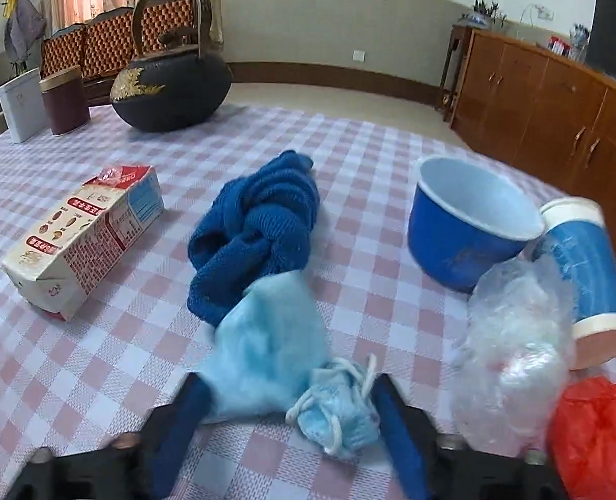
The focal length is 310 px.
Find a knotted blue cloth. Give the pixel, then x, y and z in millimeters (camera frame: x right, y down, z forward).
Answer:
[253,232], at (-25, -8, 143)

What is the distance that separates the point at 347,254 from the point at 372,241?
21mm

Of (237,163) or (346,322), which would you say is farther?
(237,163)

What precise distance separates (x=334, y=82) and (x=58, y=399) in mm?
2559

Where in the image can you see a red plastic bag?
(605, 445)

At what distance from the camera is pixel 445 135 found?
1.768 metres

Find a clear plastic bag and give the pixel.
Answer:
(513, 344)

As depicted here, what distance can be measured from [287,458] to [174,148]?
0.288 metres

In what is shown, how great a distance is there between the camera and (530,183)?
309 mm

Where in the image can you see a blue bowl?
(467, 222)

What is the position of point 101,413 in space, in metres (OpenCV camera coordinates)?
(-0.089, 0.067, 0.099)

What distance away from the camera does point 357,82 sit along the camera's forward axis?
2.202 meters

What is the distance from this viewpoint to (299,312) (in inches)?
4.19

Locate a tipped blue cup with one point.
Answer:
[584,272]

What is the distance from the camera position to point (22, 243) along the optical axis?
12.6cm

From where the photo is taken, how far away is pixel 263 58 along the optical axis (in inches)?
82.84

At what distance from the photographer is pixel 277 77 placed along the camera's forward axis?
220.2 centimetres

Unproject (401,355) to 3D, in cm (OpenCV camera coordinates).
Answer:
(4.4, 4.8, 13.5)

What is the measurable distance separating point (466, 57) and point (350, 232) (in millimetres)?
2098

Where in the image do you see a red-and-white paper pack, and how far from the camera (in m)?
[80, 252], 0.135 m

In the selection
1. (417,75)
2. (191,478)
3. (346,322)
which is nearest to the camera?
(191,478)

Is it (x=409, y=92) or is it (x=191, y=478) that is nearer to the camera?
(x=191, y=478)

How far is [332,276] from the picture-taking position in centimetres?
16.8
